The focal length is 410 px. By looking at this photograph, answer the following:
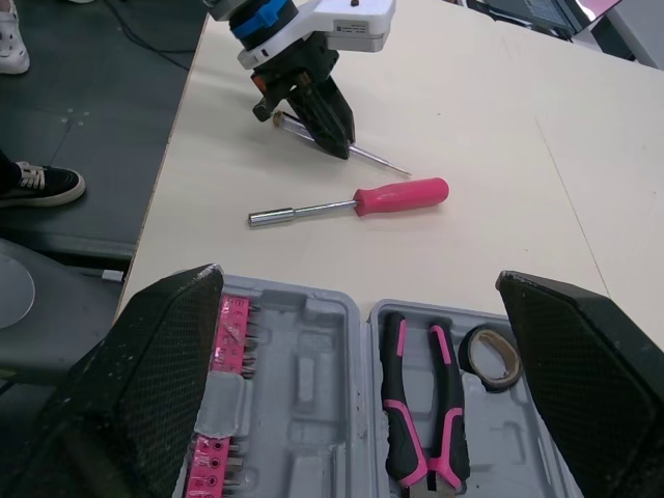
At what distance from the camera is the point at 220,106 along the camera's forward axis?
1.200 feet

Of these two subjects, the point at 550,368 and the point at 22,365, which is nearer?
the point at 550,368

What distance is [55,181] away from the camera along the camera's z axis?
100.2 centimetres

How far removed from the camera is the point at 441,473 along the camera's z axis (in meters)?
0.22

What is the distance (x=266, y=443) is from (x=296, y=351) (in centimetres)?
5.4

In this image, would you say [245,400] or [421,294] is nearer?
[245,400]

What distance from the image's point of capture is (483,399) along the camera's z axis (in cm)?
26.0

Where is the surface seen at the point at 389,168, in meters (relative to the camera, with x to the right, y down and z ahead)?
(0.053, -0.077, 0.373)

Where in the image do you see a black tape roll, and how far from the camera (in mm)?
(490, 356), 279 mm

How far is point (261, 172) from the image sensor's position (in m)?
0.34

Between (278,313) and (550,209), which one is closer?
(278,313)

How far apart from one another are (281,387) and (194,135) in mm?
224

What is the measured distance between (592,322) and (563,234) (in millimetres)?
381

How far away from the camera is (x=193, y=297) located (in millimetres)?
82

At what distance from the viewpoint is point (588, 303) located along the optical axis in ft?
0.23

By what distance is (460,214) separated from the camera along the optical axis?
1.201 ft

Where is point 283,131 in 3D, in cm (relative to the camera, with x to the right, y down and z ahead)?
(-4.4, -11.0, 36.8)

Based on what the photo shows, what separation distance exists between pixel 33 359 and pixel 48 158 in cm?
101.6
